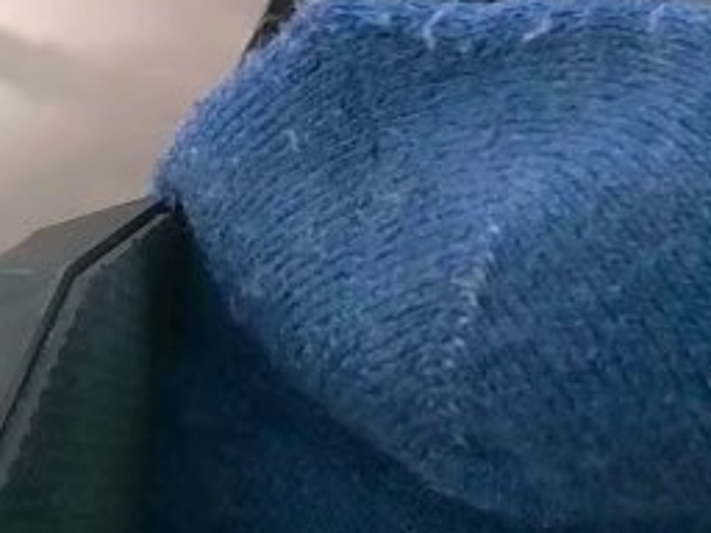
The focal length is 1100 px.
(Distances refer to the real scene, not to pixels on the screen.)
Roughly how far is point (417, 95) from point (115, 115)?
102mm

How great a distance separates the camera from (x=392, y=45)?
8.6 centimetres

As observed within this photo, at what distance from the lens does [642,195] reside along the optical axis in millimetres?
74

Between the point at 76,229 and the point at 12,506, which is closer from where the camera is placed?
the point at 12,506

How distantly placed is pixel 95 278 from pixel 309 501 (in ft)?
0.086

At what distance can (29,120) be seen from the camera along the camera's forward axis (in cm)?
17.0

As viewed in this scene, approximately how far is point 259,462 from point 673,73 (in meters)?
0.046

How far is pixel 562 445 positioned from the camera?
0.076m

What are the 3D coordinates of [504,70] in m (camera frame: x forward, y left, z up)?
(0.082, -0.011, 0.015)

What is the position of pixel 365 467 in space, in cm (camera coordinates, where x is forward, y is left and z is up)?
(8.9, -0.1, -1.6)

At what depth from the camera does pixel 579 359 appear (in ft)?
0.242

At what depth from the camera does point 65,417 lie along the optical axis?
2.88 inches

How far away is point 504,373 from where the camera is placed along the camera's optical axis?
0.248 ft

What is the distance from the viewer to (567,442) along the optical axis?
0.247 ft

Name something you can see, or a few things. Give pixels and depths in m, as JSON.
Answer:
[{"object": "folded sock", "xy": [567, 320], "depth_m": 0.074}]
